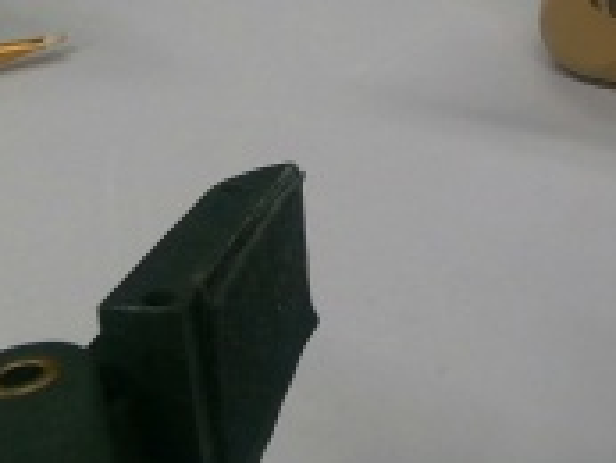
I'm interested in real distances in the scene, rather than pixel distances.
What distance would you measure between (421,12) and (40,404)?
268mm

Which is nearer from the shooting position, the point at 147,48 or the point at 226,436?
the point at 226,436

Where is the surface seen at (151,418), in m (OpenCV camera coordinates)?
(-0.014, 0.017, 0.076)

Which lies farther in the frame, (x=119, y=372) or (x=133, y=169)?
(x=133, y=169)

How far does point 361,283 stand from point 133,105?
0.444 ft

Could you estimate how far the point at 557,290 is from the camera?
0.606ft

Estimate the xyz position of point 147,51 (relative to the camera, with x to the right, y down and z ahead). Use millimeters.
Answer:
(-62, -73, 330)

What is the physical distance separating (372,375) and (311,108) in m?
0.119

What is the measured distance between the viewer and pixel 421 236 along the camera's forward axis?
210 mm

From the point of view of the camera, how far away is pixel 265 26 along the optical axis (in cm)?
32.6

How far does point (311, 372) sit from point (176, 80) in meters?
0.158

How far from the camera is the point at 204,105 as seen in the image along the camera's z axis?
288 mm

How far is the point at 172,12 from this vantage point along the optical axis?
1.156 ft

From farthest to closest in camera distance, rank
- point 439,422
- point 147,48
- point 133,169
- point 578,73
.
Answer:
1. point 147,48
2. point 133,169
3. point 578,73
4. point 439,422

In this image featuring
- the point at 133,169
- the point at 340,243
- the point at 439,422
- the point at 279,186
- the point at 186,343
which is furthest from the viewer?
the point at 133,169

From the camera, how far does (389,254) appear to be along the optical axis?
0.686ft

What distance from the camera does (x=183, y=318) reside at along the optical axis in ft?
0.237

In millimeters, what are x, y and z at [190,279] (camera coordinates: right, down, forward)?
(-10, 4, 77)

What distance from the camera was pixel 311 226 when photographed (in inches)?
8.84

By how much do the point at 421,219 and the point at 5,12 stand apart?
0.259 metres

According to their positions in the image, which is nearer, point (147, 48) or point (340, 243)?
point (340, 243)

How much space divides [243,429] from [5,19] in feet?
1.129

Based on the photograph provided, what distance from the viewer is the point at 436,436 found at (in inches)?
6.48
